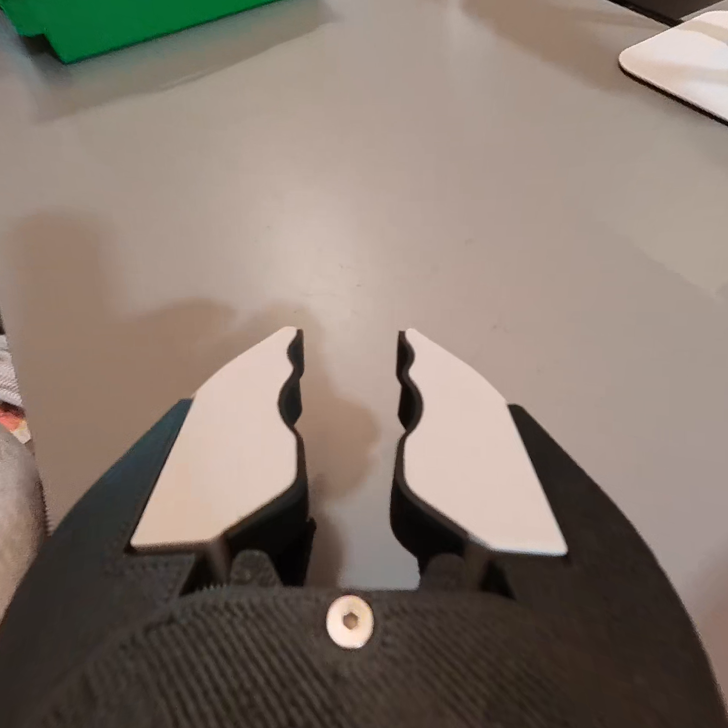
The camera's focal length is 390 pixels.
How much distance separates the camera from the spot at pixel (612, 360)?

19.6 cm, roughly.

What's the camera's distance to the spot at pixel (30, 14)?

The spot at pixel (30, 14) sits about 28.9 cm away.

Based on this photo, what's the distance between the spot at pixel (612, 360) and the spot at pixel (651, 156)?

I'd say 17.8 cm.

